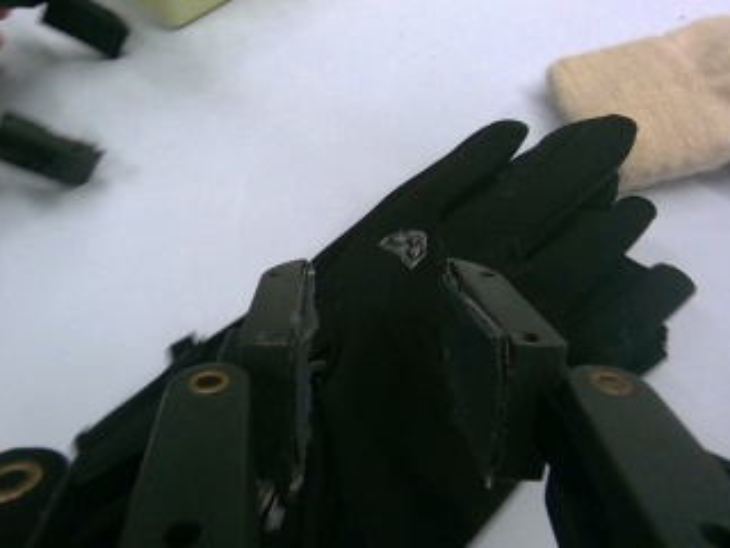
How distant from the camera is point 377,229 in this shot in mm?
200

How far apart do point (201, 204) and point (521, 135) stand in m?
0.144

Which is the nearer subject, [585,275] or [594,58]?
[585,275]

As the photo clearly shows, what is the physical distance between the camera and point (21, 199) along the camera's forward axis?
0.217m

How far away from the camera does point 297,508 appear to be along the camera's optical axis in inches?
5.69

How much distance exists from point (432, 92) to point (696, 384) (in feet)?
0.549

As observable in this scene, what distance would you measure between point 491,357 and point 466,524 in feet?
0.286

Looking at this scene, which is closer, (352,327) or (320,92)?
(352,327)

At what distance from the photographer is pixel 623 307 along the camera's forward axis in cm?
17.9

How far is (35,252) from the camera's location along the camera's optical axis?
203 mm

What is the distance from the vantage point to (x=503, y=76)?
253 millimetres

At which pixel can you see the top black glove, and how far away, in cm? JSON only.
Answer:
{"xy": [514, 195], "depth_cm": 19.9}

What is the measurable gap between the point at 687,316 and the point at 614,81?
105mm

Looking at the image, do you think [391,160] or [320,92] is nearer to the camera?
[391,160]

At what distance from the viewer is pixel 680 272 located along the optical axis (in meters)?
0.192

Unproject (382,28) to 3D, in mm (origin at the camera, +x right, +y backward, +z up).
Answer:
(9, -274, 136)

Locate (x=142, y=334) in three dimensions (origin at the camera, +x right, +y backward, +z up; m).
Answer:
(-0.085, -0.184, -0.023)

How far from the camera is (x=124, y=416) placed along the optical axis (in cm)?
16.7
